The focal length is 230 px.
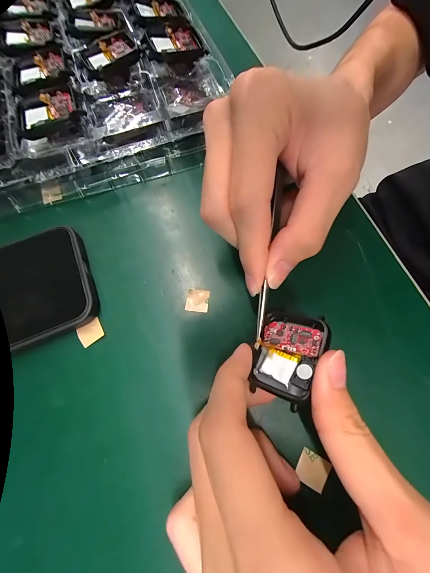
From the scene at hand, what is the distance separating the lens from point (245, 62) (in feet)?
1.734

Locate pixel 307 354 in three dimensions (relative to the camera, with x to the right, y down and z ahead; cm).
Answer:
(4.7, 3.4, 11.7)

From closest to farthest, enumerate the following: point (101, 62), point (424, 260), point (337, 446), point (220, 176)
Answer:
point (337, 446) → point (220, 176) → point (101, 62) → point (424, 260)

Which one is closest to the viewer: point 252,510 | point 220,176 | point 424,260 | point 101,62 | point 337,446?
point 252,510

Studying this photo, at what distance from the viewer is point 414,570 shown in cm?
6.8

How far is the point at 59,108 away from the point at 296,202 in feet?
0.579

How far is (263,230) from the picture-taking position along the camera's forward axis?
11.5 centimetres

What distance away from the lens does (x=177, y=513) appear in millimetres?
105

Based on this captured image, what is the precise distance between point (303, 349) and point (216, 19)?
544mm

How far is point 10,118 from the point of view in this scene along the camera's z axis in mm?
166

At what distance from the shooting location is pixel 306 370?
110 millimetres

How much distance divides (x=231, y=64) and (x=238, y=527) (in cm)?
70.8

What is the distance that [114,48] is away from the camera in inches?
7.45

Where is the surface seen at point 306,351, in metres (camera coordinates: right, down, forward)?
(0.047, 0.033, 0.118)

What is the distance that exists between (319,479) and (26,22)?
1.323 feet

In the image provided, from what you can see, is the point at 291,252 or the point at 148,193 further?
the point at 148,193

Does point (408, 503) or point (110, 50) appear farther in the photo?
point (110, 50)

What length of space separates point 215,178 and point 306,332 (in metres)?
0.094

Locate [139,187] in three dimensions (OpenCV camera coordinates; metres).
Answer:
(-0.064, -0.084, 0.198)

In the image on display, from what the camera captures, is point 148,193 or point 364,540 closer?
point 364,540

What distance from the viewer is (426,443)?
0.147 m

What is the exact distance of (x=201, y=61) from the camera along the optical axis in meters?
0.191

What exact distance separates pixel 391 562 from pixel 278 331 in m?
0.086
